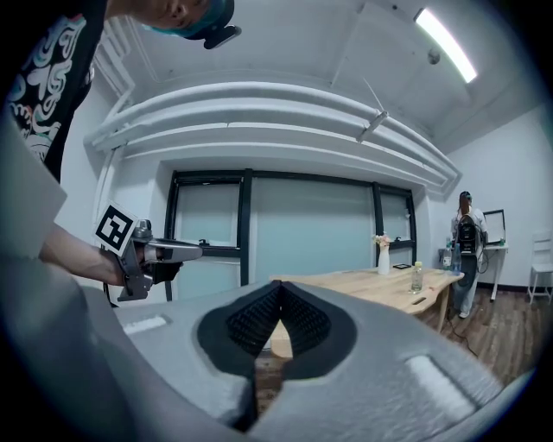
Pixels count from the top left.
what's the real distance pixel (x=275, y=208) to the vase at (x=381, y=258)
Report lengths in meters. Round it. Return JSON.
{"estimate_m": 1.2}
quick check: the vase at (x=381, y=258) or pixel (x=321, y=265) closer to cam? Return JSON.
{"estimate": "vase at (x=381, y=258)"}
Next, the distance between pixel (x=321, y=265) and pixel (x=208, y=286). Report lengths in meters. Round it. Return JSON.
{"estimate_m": 1.3}
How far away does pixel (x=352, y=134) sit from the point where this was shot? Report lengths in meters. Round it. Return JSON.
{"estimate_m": 1.1}
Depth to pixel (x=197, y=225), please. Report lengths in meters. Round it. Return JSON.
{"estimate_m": 1.4}
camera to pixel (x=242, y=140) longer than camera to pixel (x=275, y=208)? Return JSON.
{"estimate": false}
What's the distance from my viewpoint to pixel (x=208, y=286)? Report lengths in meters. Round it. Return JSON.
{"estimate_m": 1.3}
